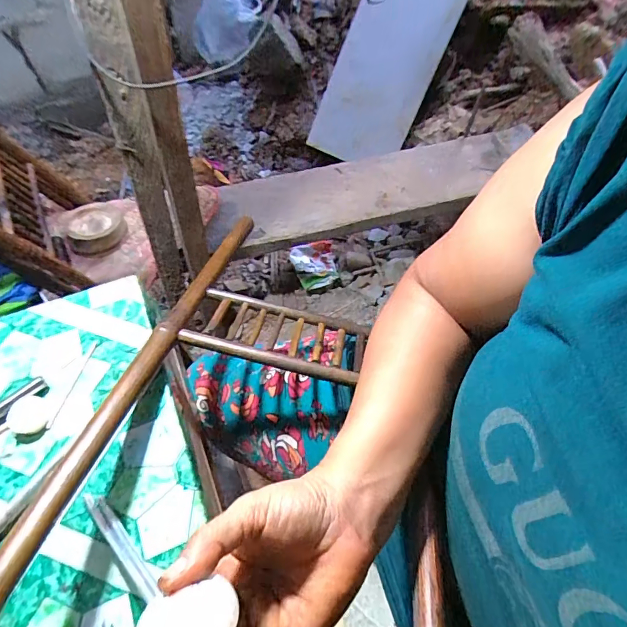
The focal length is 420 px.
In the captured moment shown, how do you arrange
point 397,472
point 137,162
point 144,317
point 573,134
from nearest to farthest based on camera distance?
point 573,134, point 397,472, point 144,317, point 137,162

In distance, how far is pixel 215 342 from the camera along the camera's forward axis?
0.411 m

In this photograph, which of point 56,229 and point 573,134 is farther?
point 56,229

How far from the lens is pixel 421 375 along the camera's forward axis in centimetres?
31.8

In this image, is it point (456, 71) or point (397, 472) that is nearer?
point (397, 472)

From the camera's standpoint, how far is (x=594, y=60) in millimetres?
1083

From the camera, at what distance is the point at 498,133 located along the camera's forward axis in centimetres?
104.2

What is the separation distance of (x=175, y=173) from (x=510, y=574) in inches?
23.19

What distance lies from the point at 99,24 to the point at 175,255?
1.204 ft

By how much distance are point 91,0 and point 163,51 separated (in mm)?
77

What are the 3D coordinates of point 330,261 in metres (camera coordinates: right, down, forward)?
(0.045, -0.138, 1.107)

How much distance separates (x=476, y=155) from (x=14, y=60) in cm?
125.2

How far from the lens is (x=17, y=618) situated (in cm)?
31.3

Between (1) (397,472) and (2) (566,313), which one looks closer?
(2) (566,313)

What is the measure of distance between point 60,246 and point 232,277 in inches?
16.02

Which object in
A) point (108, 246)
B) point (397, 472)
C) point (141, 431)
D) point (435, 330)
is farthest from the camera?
point (108, 246)

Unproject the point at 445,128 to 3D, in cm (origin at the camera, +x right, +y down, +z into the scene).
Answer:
(34.9, -48.9, 110.8)

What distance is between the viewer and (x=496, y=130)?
1073 mm

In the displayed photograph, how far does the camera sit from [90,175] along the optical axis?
116.2 cm

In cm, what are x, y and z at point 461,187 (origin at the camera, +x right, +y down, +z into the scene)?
(34.4, -29.4, 97.7)

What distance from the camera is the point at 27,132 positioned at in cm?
124.9

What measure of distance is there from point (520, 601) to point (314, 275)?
34.58 inches

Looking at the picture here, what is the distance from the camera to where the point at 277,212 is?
2.833 feet
